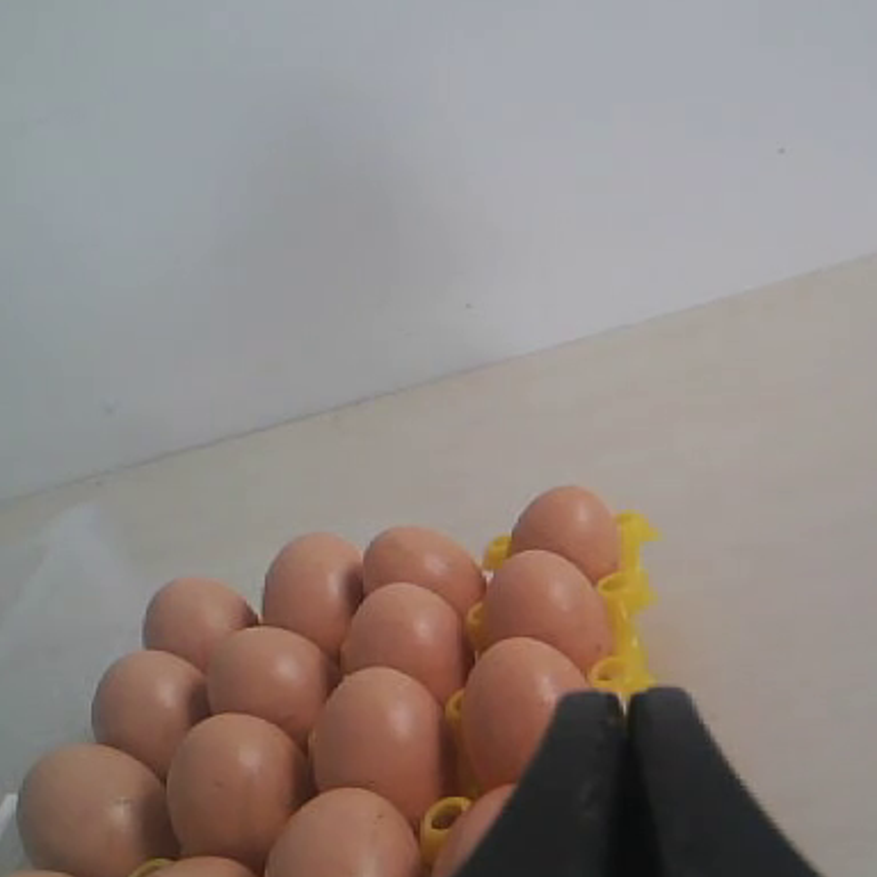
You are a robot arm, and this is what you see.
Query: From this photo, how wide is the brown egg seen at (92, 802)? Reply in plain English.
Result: The span of the brown egg seen at (92, 802) from edge to edge is 5.2 centimeters.
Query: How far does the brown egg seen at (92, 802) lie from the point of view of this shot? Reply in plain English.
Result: As far as I can tell, the brown egg seen at (92, 802) is 35.2 centimeters from the camera.
